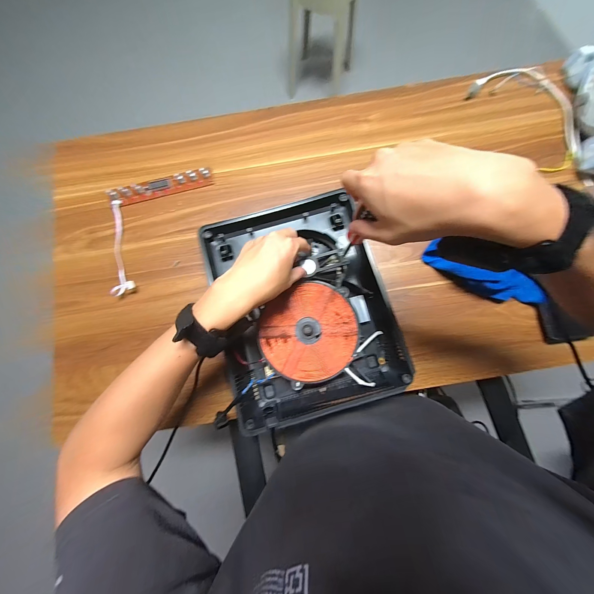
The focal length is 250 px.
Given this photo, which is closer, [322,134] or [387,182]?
[387,182]

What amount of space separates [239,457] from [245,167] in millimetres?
588

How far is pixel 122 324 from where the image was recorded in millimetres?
458

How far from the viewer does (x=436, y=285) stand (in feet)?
1.48

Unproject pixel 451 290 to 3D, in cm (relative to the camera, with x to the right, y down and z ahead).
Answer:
(27.6, -1.2, 45.0)

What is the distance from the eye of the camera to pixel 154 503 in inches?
9.89

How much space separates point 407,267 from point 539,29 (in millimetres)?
1645

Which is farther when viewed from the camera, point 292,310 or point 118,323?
point 118,323

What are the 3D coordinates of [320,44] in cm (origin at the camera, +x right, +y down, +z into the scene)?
(12.5, -132.5, 132.2)

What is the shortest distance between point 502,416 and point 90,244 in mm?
874

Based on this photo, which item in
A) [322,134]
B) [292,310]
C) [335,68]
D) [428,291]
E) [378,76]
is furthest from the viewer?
[378,76]

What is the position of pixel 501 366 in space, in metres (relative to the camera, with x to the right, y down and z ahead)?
(0.358, 0.122, 0.441)

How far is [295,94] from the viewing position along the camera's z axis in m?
1.36

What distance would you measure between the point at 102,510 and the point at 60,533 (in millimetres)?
37

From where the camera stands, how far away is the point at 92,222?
0.50 meters

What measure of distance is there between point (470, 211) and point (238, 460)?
0.56 m

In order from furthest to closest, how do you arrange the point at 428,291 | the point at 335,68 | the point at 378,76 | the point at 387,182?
the point at 378,76
the point at 335,68
the point at 428,291
the point at 387,182

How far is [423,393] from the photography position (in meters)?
0.50

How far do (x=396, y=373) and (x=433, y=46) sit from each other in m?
1.80

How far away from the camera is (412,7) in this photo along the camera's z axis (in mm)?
1264

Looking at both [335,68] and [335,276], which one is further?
[335,68]

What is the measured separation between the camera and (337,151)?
50.8 centimetres

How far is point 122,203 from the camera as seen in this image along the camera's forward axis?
0.50 m
